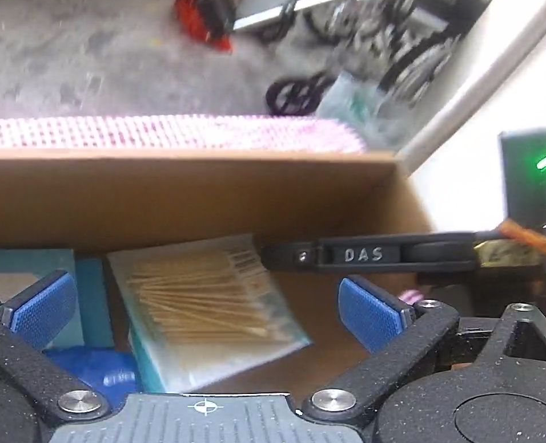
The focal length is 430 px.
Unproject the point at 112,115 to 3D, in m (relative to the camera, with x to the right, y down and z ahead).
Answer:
(-0.384, -0.255, 0.959)

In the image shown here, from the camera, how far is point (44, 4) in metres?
1.03

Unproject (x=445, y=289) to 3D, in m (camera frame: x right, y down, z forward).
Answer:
(0.091, 0.037, 0.210)

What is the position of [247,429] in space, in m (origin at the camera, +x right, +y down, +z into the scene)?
(-0.003, 0.032, 0.060)

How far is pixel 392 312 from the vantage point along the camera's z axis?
0.352 ft

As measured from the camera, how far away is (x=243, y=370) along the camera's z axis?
27.5 cm

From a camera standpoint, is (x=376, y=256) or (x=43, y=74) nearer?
(x=376, y=256)

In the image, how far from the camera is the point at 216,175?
24.7 centimetres

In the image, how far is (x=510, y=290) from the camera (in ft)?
0.66

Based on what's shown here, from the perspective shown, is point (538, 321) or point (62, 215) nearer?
point (538, 321)

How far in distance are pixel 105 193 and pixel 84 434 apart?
0.19m

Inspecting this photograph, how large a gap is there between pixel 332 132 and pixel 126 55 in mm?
833

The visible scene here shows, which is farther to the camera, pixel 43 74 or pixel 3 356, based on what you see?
pixel 43 74

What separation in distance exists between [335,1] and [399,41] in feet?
0.84

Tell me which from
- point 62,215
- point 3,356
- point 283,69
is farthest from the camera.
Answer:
point 283,69

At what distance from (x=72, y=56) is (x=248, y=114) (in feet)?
1.72

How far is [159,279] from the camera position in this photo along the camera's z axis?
0.28 meters

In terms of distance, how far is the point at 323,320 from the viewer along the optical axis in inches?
13.28

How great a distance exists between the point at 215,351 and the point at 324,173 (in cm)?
14.2

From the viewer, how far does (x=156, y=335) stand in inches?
10.07

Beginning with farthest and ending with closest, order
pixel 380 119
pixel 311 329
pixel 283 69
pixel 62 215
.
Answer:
pixel 283 69 > pixel 380 119 > pixel 311 329 > pixel 62 215

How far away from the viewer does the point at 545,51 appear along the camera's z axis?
0.78 m

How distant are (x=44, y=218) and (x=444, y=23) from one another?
46.65 inches
